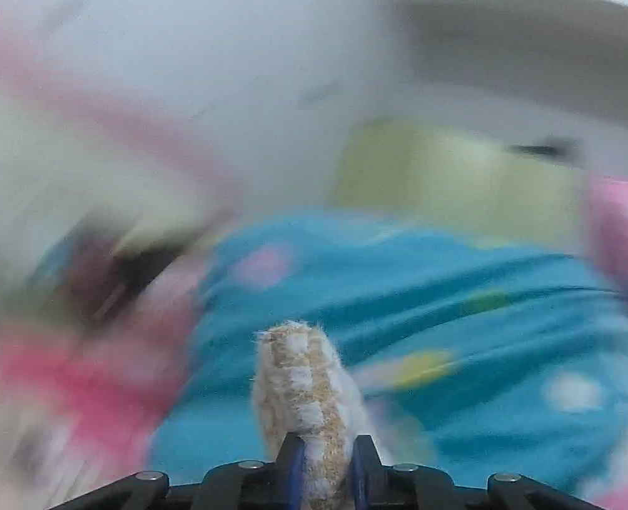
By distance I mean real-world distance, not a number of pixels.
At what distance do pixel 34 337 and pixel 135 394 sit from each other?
0.593 feet

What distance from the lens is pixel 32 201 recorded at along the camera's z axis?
896 mm

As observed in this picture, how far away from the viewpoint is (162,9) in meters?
1.109

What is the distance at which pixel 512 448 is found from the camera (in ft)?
1.185

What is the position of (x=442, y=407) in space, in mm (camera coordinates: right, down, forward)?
(125, 146, 427)

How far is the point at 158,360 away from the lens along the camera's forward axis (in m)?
0.620

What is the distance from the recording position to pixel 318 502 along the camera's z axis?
0.122 meters

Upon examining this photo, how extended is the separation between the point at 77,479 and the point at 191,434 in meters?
0.088

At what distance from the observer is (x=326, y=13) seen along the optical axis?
64.33 inches

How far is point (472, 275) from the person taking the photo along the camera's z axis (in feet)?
1.713

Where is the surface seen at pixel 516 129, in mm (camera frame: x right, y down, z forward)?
(1002, -672, 2180)

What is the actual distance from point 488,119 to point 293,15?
4.010 ft

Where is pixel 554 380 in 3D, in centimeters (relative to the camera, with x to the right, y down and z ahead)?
(24.2, 11.9, 41.7)

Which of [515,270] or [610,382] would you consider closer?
[610,382]

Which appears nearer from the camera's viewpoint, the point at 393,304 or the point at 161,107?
the point at 393,304

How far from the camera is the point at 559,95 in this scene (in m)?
2.141

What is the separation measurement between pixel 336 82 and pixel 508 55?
118.5 cm

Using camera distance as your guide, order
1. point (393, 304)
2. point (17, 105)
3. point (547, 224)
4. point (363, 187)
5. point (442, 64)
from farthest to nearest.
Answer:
1. point (442, 64)
2. point (363, 187)
3. point (547, 224)
4. point (17, 105)
5. point (393, 304)

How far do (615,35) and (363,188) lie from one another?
1476 mm

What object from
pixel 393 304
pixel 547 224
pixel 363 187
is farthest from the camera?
pixel 363 187

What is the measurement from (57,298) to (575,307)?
831mm

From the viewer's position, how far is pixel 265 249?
0.570m

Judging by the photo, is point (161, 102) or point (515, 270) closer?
point (515, 270)
